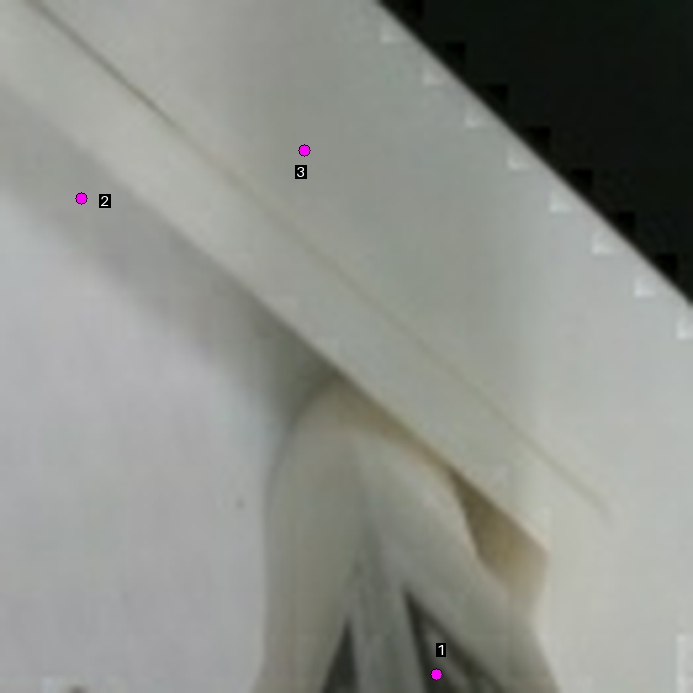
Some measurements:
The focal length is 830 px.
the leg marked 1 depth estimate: 8.3cm
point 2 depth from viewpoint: 13.2cm
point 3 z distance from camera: 10.9cm
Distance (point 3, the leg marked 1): 4.4cm
